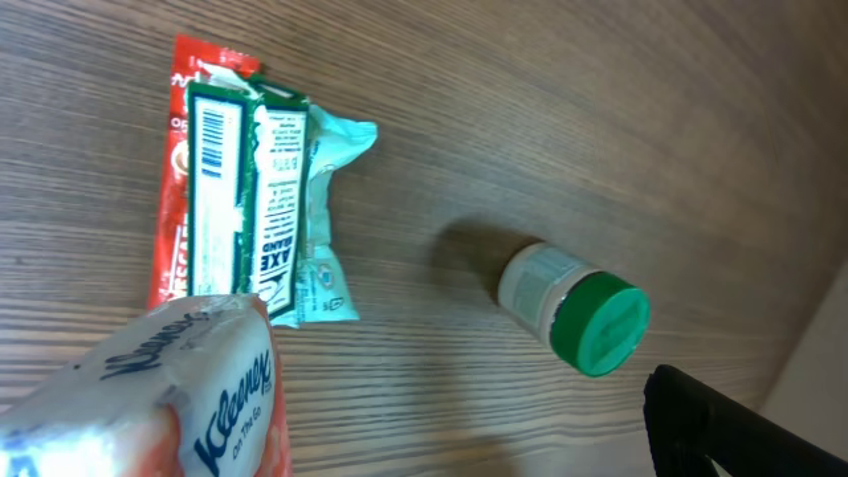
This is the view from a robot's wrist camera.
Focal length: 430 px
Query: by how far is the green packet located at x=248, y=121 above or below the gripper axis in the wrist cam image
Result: It's 4 cm up.
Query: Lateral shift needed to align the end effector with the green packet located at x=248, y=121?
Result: Close to 6 cm to the left.
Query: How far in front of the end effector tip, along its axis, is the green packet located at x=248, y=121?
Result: Roughly 8 cm.
